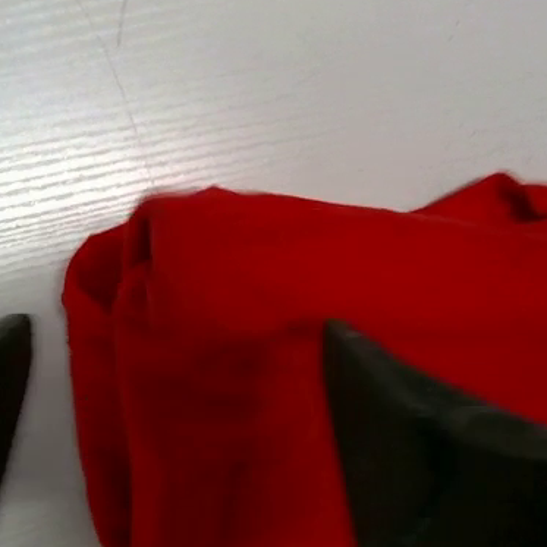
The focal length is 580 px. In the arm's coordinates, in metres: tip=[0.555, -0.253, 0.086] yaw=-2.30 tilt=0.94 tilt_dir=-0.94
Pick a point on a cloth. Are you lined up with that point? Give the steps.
Cloth: at (533, 302)
Going straight down, the gripper lands at: (147, 320)
Gap right in the image ≈ 0.152 m
Gap up in the image ≈ 0.004 m
Image right, in the arm's axes = (cos(yaw), sin(yaw)) = (cos(-2.30), sin(-2.30)) = (-0.666, -0.746)
Image up, in the arm's axes = (-sin(yaw), cos(yaw)) = (0.746, -0.666)
Move = gap right × image right + gap up × image up = 0.152 × (-0.666, -0.746) + 0.004 × (0.746, -0.666) = (-0.098, -0.116) m
Goal = tip + move = (0.555, -0.253) + (-0.098, -0.116) = (0.457, -0.369) m
Distance to move = √((-0.098)² + (-0.116)²) = 0.152 m
Lined up (within 0.02 m)? 0.152 ≥ 0.02, so no
